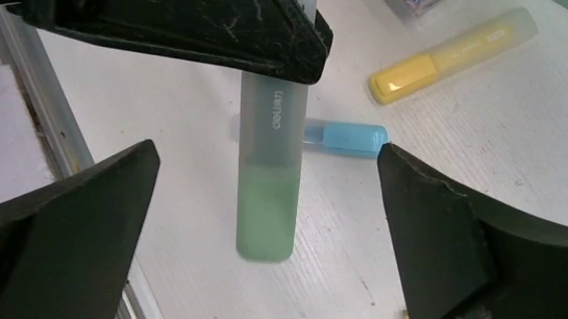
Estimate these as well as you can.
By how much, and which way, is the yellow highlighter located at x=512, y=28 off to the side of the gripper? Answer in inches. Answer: 6.3 in to the right
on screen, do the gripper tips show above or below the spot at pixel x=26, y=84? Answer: below
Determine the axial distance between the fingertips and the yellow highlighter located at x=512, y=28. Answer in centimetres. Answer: 13.7 cm
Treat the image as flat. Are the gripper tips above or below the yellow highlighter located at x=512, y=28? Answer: below
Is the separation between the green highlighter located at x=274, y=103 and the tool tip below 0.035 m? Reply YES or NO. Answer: YES
